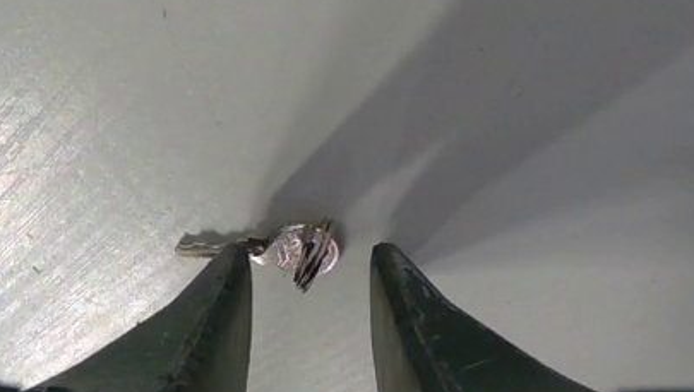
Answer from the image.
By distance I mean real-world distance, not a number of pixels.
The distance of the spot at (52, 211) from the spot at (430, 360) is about 101 mm.
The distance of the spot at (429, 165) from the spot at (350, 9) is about 33 mm.
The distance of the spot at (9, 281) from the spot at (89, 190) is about 36 mm.
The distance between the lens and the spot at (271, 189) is 146 mm.
